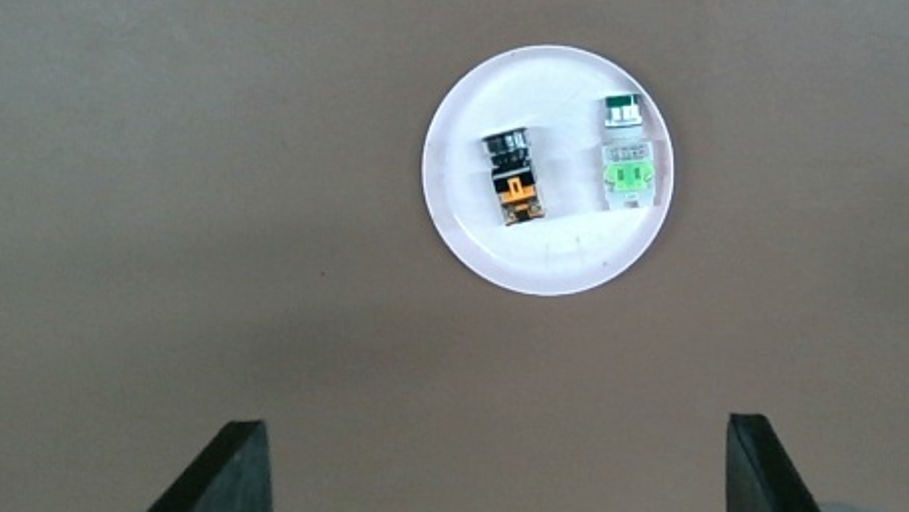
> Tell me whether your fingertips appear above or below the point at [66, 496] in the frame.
The fingertips appear above the point at [66, 496] in the frame.
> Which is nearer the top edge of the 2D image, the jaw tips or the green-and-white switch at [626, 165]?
The green-and-white switch at [626, 165] is closer to the top edge than the jaw tips.
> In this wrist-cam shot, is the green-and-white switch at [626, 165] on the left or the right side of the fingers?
I'm going with right.
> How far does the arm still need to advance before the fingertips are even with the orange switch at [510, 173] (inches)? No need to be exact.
Around 15 inches to go.
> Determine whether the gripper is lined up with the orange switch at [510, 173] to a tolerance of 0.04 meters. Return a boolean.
True
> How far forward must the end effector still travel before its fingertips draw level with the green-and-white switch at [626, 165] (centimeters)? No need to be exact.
Something like 39 centimeters.
